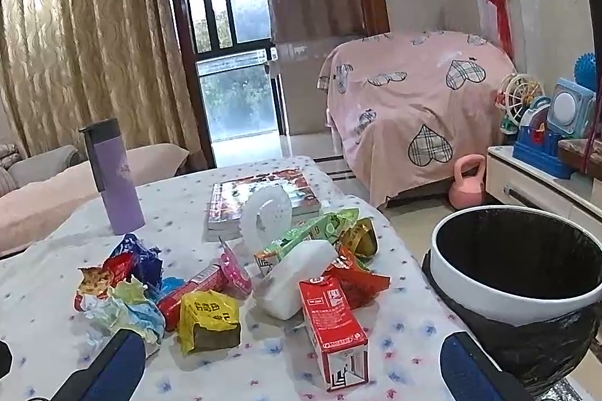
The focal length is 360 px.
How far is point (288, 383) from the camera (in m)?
0.248
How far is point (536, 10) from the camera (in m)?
1.072
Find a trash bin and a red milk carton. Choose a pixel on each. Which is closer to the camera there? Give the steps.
Trash bin: at (524, 277), depth: about 37.6 cm
Red milk carton: at (339, 340), depth: about 22.5 cm
Depths: 22.5 < 37.6
Answer: red milk carton
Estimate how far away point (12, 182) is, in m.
1.930
